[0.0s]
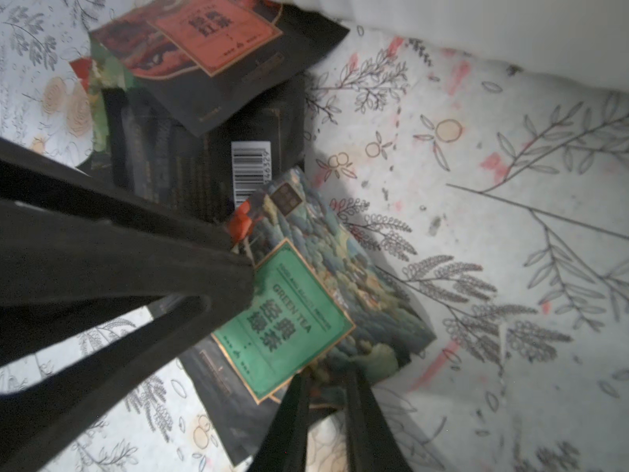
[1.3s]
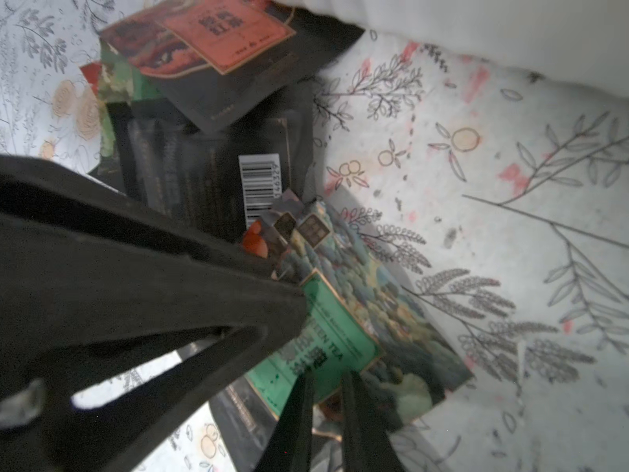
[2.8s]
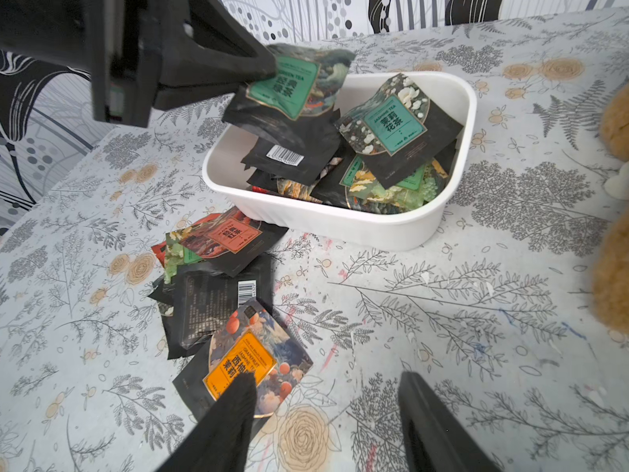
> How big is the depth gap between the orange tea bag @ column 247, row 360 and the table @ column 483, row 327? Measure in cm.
around 3.6 centimeters
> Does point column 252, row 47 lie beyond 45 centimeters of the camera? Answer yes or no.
no
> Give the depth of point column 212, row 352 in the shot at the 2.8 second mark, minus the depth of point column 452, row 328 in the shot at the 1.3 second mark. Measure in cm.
14.4 centimeters
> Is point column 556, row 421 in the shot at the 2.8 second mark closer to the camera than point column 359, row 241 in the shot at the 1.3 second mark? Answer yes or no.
no
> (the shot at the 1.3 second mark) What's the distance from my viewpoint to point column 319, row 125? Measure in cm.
around 11.4 centimeters
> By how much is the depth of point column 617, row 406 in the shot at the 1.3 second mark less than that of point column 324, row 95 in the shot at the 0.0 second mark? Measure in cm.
4.7 centimeters
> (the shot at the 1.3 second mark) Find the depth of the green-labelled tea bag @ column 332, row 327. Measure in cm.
around 9.8 centimeters
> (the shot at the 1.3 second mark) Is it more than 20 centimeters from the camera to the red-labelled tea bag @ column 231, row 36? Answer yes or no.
no
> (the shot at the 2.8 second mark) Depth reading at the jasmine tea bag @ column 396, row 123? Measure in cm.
around 23.4 centimeters
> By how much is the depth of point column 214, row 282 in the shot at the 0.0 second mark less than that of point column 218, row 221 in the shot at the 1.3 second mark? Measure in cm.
2.9 centimeters
